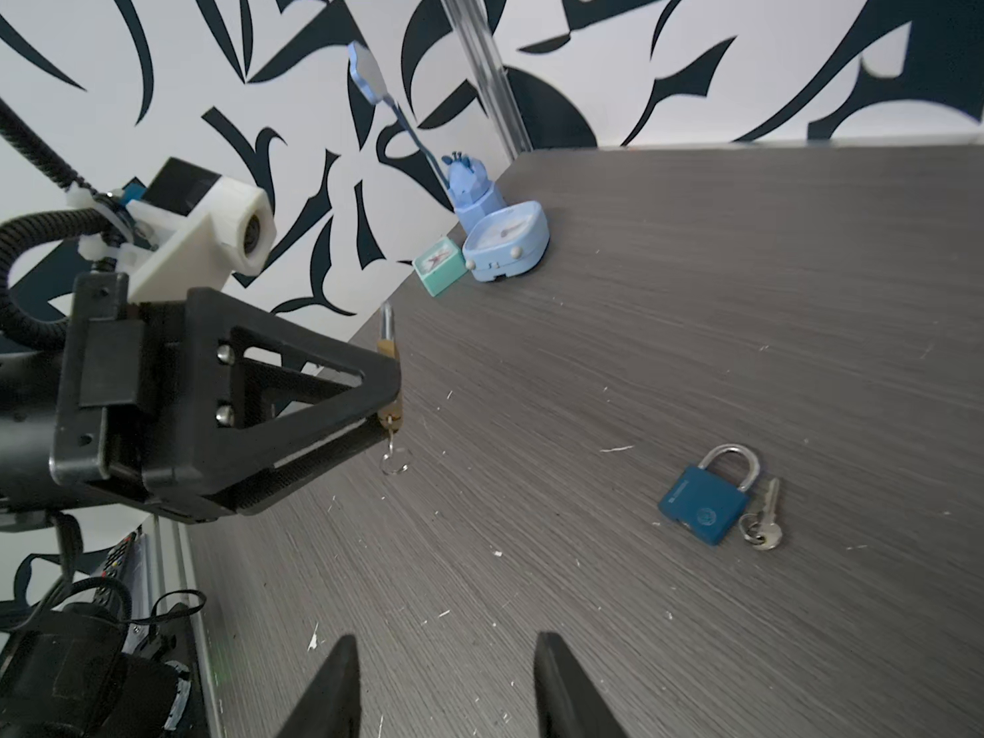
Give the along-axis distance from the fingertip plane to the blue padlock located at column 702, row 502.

0.156 m

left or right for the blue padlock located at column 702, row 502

right

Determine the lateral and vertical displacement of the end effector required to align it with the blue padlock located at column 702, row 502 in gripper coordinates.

right: 0.158 m, down: 0.089 m

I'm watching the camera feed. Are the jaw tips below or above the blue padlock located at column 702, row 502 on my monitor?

below

